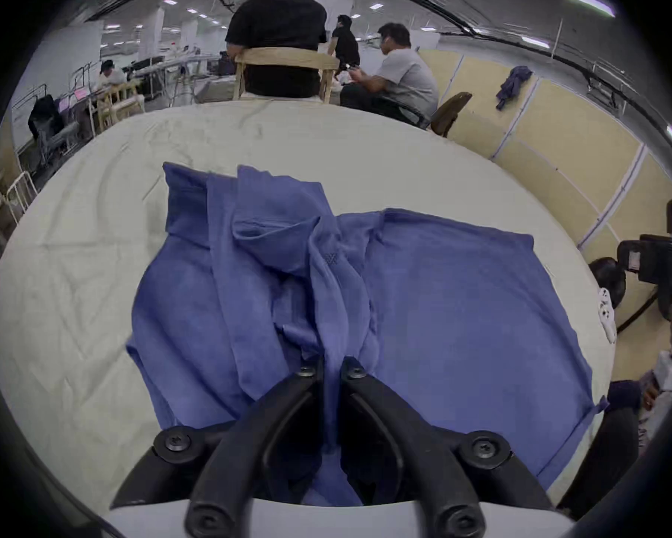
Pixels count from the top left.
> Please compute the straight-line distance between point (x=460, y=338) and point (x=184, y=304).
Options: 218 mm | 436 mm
218 mm
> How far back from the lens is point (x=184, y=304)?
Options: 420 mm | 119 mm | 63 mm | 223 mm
119 mm
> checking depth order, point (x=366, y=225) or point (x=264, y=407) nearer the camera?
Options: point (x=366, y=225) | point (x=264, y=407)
point (x=264, y=407)
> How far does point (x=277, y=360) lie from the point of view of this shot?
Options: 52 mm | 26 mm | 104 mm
104 mm
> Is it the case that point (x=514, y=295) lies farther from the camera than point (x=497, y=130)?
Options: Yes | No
No
